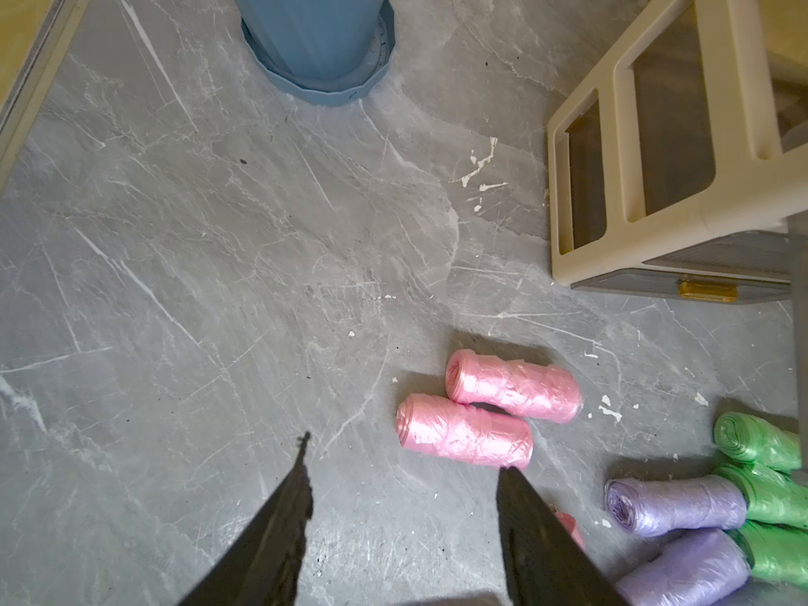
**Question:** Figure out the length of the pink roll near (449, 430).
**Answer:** 10.2 cm

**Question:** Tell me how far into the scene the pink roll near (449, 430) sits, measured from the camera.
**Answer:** 24.5 cm

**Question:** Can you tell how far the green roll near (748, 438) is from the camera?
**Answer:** 28.9 cm

